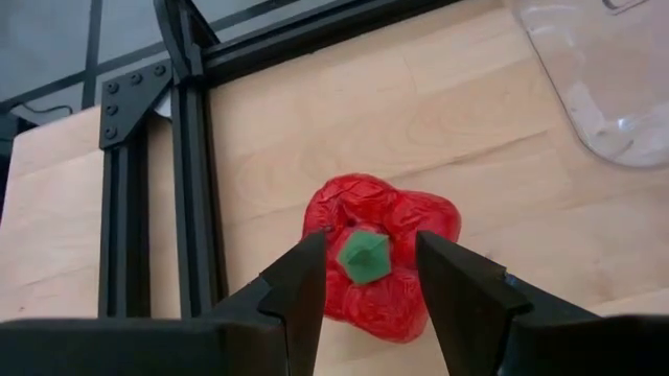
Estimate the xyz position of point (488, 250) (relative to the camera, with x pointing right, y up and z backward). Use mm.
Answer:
(82, -32, -182)

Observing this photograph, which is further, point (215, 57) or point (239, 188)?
point (215, 57)

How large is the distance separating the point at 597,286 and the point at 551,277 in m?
0.020

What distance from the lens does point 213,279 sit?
0.198 meters

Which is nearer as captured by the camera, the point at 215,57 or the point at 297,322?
the point at 297,322

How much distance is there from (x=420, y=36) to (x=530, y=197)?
5.26 inches

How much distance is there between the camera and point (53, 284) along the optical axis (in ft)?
0.780

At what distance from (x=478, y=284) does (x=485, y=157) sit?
14.9 centimetres

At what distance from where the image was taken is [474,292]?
0.222ft

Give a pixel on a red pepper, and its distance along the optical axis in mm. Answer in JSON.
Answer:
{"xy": [372, 260], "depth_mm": 126}

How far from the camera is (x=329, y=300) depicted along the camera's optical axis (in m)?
0.132

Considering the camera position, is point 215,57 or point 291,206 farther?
point 215,57

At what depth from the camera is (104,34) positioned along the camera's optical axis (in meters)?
1.720

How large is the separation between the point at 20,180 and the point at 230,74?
0.201 m

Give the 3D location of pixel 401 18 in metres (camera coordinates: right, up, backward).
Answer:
(0.047, 0.126, -0.246)

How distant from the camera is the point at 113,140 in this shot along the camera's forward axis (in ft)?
0.779

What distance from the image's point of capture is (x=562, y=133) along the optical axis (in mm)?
193

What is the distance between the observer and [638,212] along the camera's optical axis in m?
0.172
